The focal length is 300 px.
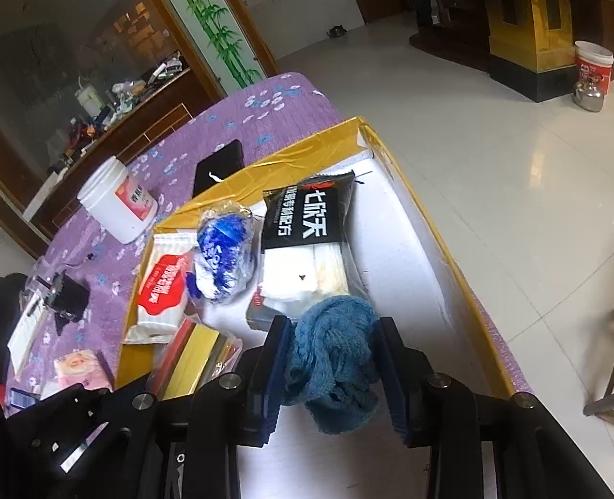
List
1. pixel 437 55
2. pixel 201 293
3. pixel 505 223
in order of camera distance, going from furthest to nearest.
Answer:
pixel 437 55 → pixel 505 223 → pixel 201 293

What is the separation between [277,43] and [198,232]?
14.515 ft

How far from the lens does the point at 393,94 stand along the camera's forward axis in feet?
6.13

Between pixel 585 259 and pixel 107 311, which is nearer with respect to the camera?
pixel 107 311

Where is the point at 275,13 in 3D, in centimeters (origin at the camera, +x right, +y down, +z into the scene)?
(-51.5, -328.9, 319.3)

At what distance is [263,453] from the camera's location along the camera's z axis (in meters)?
0.14

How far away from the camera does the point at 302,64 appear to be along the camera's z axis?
3.15 m

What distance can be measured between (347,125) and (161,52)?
1230 mm

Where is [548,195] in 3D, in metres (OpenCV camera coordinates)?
(0.995, -0.226, 0.923)

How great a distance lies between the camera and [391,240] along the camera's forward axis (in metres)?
0.19

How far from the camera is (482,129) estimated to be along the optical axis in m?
1.30

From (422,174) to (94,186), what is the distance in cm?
129.9

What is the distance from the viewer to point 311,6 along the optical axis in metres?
3.24

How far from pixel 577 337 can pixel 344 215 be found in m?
0.96

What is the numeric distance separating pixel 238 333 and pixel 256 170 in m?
0.14

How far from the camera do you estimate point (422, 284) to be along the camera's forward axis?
0.16 metres

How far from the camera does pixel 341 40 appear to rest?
3327 millimetres

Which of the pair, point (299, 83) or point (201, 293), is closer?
point (201, 293)

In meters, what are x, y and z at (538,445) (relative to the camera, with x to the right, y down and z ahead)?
(0.052, 0.046, 0.041)

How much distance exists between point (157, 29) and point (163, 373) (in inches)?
53.41

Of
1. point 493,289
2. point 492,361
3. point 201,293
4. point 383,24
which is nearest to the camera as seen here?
point 492,361

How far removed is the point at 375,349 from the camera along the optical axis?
0.10 metres

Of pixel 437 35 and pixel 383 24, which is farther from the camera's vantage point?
pixel 383 24
